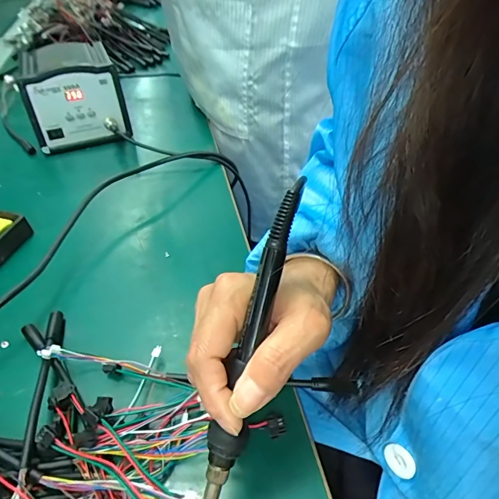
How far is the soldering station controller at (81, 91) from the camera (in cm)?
61.5
